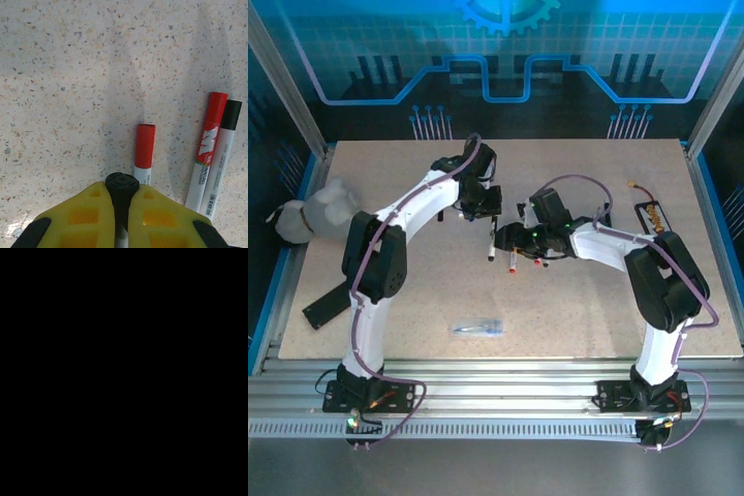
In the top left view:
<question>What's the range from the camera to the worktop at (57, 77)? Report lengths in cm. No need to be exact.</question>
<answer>15</answer>
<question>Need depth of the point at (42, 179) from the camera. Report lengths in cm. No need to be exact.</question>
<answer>16</answer>
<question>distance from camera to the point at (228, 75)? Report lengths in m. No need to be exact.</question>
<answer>0.22</answer>
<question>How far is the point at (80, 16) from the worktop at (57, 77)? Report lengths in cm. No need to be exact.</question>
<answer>5</answer>
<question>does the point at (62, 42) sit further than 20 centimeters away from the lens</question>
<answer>No</answer>
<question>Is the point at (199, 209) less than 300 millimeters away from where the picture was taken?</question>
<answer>Yes</answer>
